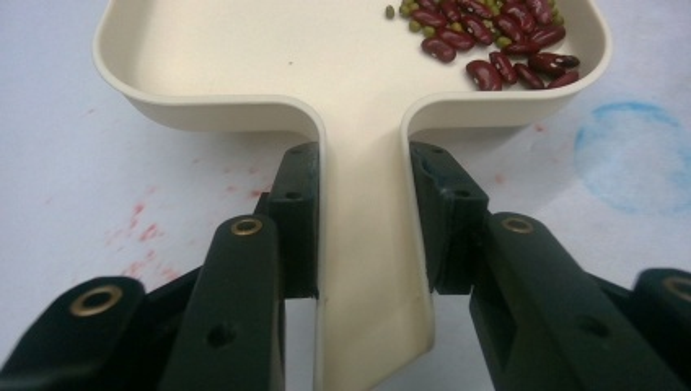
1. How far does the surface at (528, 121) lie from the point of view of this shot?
114 millimetres.
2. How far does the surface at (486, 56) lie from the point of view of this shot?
127 millimetres.
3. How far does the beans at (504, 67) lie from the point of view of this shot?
121 millimetres.
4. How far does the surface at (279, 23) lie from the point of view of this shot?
133 millimetres.
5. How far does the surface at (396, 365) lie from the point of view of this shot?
91 millimetres.
